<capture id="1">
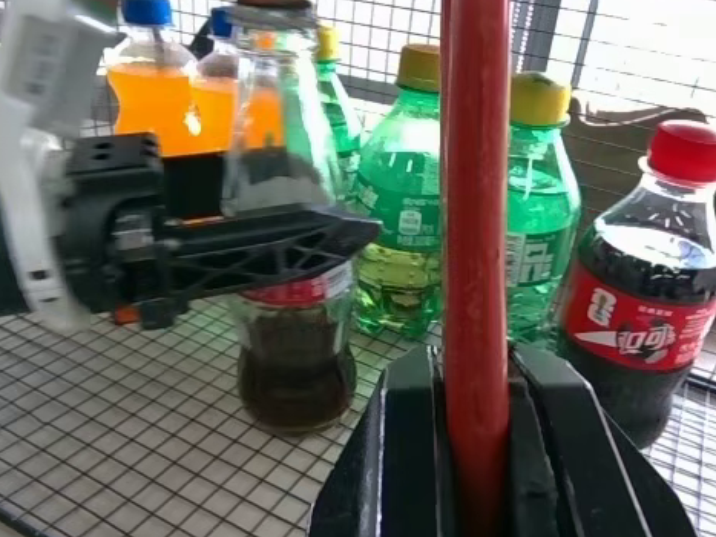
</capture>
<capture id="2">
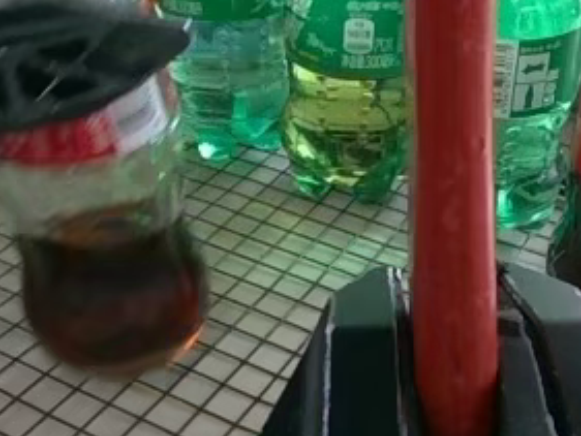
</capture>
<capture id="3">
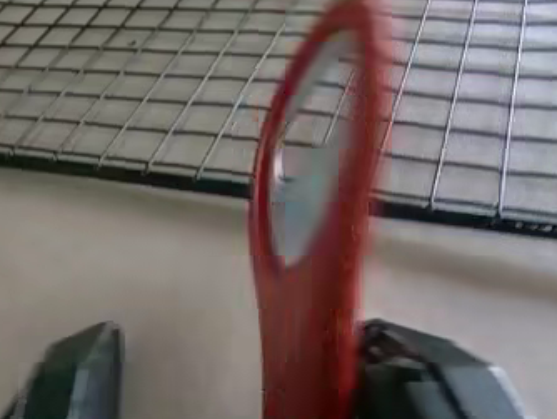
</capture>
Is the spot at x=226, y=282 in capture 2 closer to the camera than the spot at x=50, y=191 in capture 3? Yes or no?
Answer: no
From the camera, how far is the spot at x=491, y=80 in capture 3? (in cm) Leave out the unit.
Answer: 17.2
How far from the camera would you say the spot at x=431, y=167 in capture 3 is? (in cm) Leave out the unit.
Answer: 15.1
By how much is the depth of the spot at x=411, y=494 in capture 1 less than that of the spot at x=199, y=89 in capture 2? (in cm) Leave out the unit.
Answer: 30.0
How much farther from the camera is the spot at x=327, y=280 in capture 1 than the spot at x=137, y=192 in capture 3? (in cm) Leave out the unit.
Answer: 9.8
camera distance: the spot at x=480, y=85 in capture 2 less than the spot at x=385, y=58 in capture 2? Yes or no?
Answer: yes
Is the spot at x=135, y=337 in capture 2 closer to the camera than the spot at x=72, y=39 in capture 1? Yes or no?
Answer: no
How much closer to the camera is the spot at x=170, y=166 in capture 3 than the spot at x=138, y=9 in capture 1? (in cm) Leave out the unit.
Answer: 22.2
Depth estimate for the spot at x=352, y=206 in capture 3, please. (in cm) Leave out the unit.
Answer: 8.2
